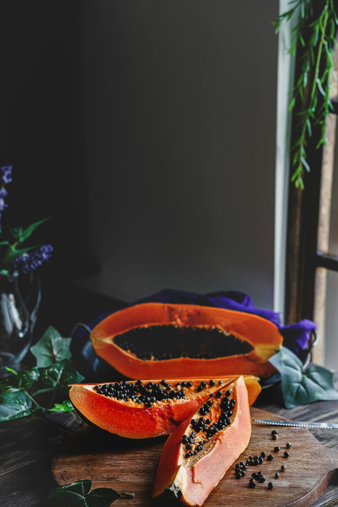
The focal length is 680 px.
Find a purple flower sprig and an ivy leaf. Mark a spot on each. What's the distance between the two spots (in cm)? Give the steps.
Purple flower sprig: at (32, 259), depth ~ 105.3 cm
Ivy leaf: at (58, 377), depth ~ 97.1 cm
Offset in the image plane ~ 17.5 cm
Depth offset = 105.3 - 97.1 = 8.2 cm
Straight-line distance = sqrt(offset in the image plane**2 + depth offset**2) = sqrt(17.5**2 + 8.2**2) = 19.3 cm
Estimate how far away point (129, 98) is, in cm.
147.0
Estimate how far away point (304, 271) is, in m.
1.218
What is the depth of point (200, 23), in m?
1.230
